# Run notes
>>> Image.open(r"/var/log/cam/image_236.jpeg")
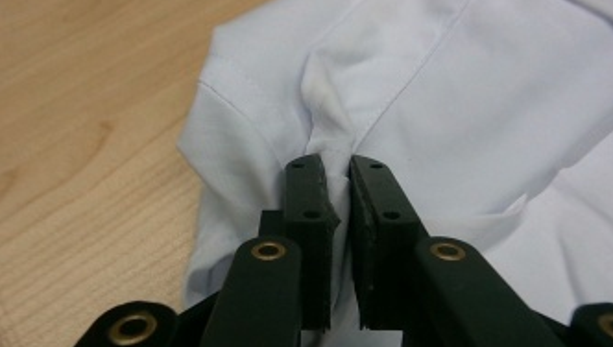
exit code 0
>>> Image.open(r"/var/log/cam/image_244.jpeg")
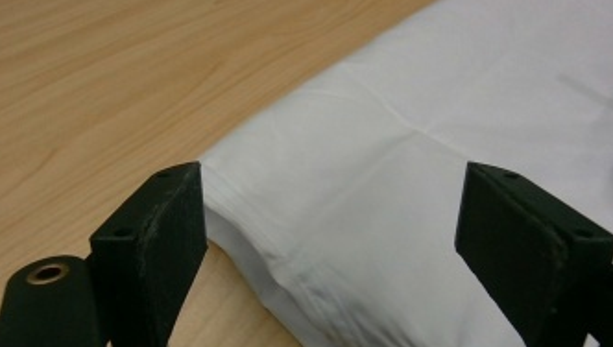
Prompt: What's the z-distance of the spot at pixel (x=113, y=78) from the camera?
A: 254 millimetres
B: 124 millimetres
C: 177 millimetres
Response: A: 254 millimetres

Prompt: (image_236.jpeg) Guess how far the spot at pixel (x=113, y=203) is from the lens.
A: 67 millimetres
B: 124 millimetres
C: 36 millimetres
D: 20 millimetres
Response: B: 124 millimetres

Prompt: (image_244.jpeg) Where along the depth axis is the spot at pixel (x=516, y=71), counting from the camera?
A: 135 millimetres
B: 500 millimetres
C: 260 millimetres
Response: C: 260 millimetres

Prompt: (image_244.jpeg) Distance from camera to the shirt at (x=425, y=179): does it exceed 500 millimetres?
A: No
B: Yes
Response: A: No

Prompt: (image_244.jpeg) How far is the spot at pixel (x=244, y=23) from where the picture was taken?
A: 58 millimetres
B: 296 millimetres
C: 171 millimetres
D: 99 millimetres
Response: B: 296 millimetres

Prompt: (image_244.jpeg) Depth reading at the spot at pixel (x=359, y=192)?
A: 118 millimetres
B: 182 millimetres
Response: B: 182 millimetres

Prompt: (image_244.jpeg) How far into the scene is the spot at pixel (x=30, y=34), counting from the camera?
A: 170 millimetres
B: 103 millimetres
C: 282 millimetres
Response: C: 282 millimetres

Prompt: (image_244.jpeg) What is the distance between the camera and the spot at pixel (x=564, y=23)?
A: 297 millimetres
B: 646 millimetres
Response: A: 297 millimetres

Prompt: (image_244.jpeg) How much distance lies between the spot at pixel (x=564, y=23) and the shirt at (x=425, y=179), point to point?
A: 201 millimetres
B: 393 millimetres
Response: A: 201 millimetres

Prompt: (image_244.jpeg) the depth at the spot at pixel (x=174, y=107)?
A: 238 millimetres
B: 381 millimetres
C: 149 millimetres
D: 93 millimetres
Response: A: 238 millimetres

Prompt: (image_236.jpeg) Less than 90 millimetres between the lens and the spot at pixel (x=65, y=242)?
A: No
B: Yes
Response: A: No

